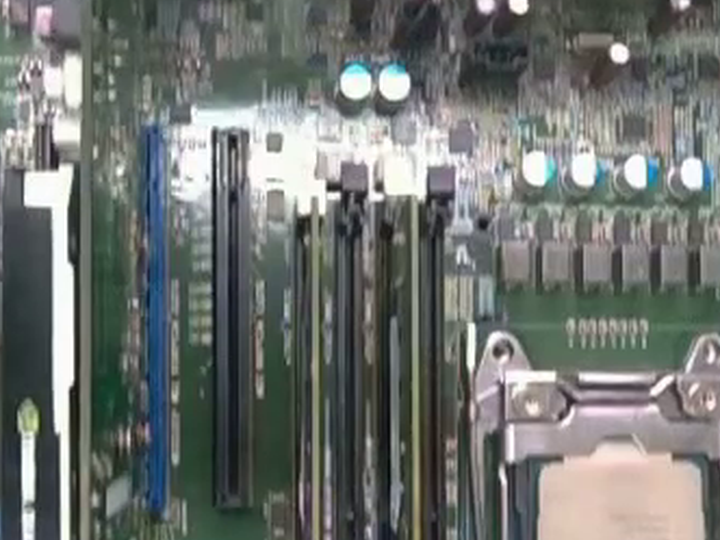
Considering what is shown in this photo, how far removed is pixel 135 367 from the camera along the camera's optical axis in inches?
7.03

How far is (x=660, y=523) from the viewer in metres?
0.21

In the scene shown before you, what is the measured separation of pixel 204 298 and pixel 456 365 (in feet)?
0.21

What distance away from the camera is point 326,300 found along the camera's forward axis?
8.31 inches

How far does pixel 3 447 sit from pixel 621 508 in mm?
145

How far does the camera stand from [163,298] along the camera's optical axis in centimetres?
21.0

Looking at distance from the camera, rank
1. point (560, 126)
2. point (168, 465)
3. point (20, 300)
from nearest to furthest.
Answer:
point (20, 300)
point (168, 465)
point (560, 126)

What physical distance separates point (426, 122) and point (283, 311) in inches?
2.37

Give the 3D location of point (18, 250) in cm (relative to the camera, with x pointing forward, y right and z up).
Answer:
(14.1, -5.5, 0.3)

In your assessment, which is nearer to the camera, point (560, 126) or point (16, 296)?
point (16, 296)

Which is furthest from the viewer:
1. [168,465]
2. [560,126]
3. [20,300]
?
[560,126]

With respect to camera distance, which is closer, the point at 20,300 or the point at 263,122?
the point at 20,300

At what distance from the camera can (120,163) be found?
0.17 m

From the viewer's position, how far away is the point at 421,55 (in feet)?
0.74

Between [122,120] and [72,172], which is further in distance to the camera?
[122,120]

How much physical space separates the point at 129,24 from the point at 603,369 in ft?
0.45

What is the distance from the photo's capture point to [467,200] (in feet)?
0.73

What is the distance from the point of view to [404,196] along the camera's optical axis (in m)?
0.20

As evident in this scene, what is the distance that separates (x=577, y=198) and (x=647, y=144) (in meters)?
0.02

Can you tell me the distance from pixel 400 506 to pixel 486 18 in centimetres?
12.2

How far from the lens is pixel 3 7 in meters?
0.22

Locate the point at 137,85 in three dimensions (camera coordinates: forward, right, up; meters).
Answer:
(0.191, -0.048, 0.039)

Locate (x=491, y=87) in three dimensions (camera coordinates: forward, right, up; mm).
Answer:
(227, 34, 46)
